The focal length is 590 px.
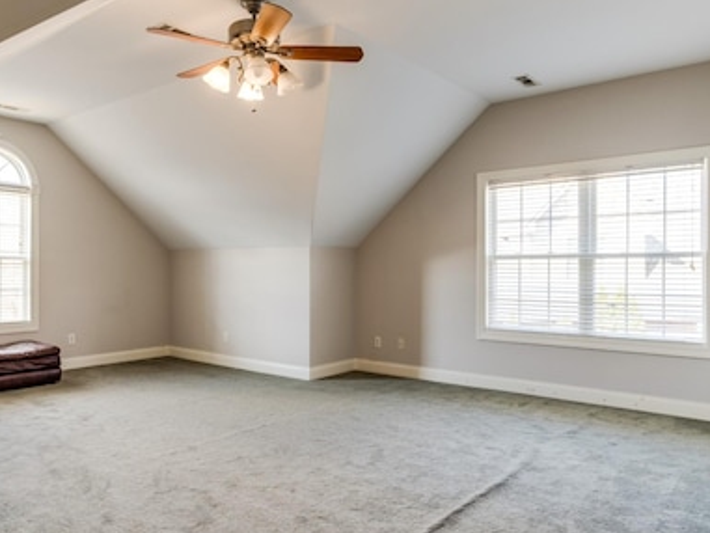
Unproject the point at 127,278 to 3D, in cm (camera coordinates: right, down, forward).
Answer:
(-286, 15, 723)

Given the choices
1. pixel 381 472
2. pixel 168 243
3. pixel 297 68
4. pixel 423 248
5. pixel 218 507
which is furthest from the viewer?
pixel 168 243

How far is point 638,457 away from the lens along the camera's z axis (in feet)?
12.7

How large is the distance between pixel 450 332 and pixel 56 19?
182 inches

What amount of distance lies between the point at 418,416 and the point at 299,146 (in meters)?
2.46

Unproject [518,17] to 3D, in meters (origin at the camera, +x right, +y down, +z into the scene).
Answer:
(1.05, -1.62, 3.97)

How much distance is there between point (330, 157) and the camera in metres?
5.15

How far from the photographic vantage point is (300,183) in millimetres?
5434

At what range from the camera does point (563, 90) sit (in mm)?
5471

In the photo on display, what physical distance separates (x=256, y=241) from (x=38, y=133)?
2.68 meters

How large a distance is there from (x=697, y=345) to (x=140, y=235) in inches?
239

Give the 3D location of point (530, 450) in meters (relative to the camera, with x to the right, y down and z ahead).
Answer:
(1.14, 1.21, 3.98)

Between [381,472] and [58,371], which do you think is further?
[58,371]

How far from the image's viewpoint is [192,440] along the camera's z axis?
4008mm

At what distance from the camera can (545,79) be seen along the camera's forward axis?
518 centimetres

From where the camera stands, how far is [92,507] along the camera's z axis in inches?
112

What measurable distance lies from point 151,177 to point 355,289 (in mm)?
2593

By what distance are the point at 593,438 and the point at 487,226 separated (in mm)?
2323

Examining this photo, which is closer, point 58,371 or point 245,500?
point 245,500

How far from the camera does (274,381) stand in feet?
20.1

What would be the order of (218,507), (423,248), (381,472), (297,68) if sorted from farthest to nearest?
(423,248), (297,68), (381,472), (218,507)

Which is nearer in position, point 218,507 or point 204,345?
point 218,507

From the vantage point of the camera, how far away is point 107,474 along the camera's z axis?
3321 mm
